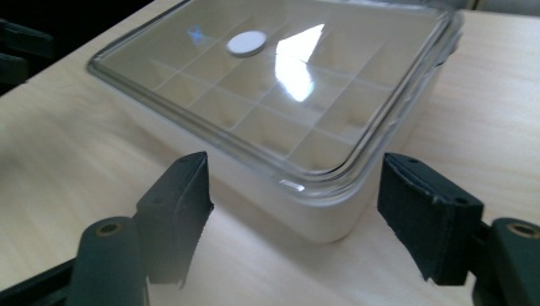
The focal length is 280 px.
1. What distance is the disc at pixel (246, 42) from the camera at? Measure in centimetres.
24.5 centimetres
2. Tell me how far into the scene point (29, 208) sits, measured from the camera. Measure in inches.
11.3 inches
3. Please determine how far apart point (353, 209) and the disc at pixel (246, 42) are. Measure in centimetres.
16.9 centimetres
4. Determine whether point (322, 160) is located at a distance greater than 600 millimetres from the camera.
no
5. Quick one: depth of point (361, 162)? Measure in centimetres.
14.5 centimetres
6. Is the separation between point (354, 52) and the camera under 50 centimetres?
yes
